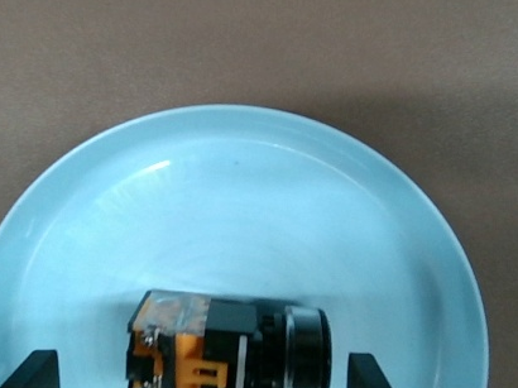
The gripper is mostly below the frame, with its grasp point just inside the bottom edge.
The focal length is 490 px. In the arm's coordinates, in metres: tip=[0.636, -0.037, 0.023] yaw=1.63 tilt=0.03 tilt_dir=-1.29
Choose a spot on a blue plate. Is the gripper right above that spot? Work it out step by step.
Blue plate: pixel (211, 199)
Spot straight below the gripper: (203, 380)
Offset right in the image ≈ 0.003 m
Offset up in the image ≈ 0.060 m
Image right, in the arm's axes = (cos(yaw), sin(yaw)) = (cos(1.63), sin(1.63)) = (-0.059, 0.998)
Image up, in the arm's axes = (-sin(yaw), cos(yaw)) = (-0.998, -0.059)
Move = offset right × image right + offset up × image up = 0.003 × (-0.059, 0.998) + 0.060 × (-0.998, -0.059) = (-0.060, -0.001) m
New position = tip + move = (0.636, -0.037) + (-0.060, -0.001) = (0.576, -0.038) m
Distance to move = √((-0.060)² + (-0.001)²) = 0.060 m
Lined up (within 0.02 m)? 0.060 ≥ 0.02, so no
